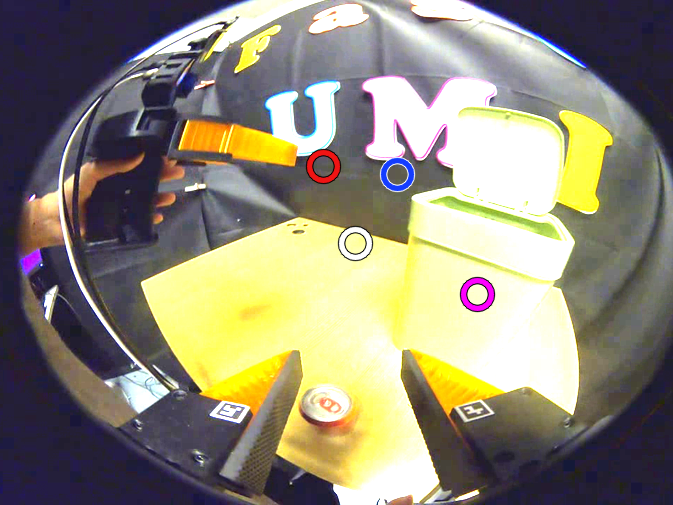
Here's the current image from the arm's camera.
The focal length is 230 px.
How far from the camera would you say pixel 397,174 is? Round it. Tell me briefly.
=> 23 in.
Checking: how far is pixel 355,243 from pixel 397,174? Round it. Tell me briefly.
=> Straight line: 11 in.
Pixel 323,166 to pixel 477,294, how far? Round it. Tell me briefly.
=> Estimated: 26 in.
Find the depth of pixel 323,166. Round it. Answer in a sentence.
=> Its depth is about 28 in.
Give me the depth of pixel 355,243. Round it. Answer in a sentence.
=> I'd estimate 29 in.
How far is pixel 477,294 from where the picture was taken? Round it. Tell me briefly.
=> Around 9 in.
